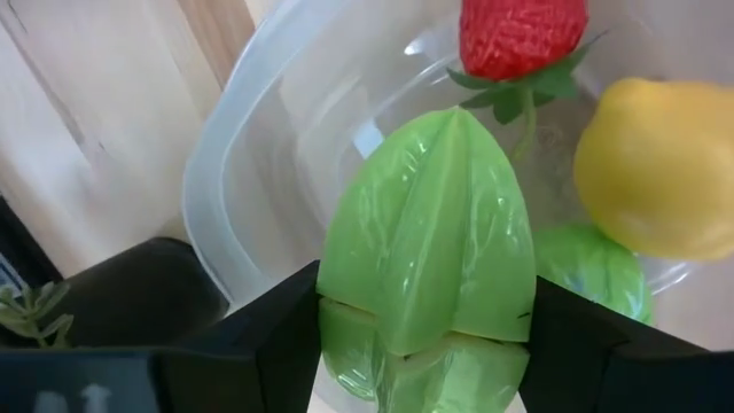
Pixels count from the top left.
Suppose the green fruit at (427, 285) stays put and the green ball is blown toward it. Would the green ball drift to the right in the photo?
No.

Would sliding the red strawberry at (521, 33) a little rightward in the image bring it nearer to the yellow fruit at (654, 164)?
Yes.

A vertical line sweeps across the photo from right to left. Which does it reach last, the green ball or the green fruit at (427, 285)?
The green fruit.

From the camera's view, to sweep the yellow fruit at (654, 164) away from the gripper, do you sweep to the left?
No.

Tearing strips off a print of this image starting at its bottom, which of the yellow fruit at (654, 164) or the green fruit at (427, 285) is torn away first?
The green fruit.

